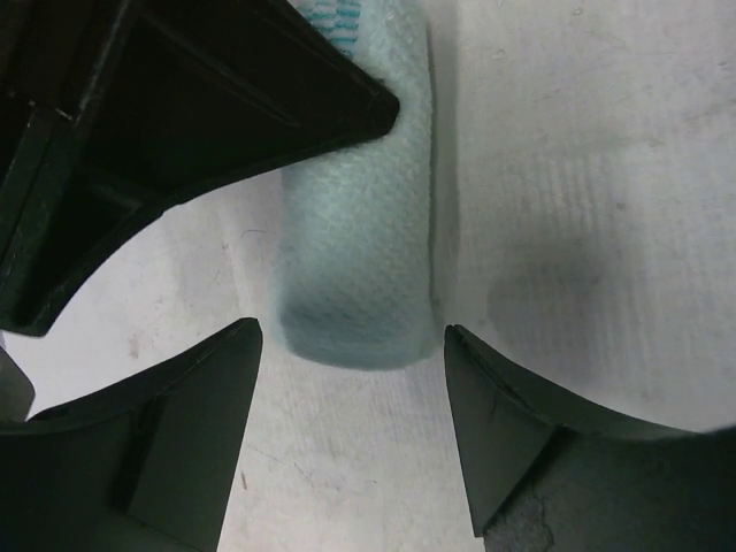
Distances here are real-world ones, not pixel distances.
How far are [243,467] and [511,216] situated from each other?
0.726ft

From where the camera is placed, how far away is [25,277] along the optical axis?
0.10m

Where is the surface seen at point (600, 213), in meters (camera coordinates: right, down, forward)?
(0.078, -0.022, 0.148)

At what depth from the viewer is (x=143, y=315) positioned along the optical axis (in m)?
0.32

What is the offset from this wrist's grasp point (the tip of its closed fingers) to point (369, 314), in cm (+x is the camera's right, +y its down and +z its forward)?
(0.6, -0.6, 0.4)

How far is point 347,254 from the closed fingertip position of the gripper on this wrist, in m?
0.03

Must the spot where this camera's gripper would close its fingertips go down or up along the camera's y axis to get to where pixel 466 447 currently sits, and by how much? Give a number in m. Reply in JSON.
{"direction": "down", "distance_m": 0.026}

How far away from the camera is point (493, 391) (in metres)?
0.09

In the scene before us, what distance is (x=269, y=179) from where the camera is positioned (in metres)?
0.23

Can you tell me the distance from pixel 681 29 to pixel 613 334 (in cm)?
9.4

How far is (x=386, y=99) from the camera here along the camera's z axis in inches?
5.66

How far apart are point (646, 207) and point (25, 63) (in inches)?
6.51

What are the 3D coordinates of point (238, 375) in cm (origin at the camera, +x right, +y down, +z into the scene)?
(-3.6, 2.6, 12.7)

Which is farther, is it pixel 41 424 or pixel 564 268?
pixel 564 268

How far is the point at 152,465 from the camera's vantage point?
0.253 ft

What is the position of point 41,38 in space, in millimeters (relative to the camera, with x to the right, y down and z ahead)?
(-64, -48, 88)

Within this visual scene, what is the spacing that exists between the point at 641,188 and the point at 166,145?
14.0 cm

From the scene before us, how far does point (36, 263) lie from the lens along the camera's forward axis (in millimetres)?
99

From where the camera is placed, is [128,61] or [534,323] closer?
[128,61]

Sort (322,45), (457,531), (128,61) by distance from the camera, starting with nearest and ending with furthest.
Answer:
(128,61) < (322,45) < (457,531)

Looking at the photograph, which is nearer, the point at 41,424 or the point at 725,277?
the point at 41,424

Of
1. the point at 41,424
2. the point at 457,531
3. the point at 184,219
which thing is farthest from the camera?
the point at 184,219

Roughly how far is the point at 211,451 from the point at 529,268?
0.12m

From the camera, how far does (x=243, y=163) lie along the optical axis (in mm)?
125

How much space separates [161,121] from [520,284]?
0.13m

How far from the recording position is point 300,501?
0.833 feet

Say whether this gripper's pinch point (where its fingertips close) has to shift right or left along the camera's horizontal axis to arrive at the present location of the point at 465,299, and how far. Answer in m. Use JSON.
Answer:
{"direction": "right", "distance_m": 0.045}
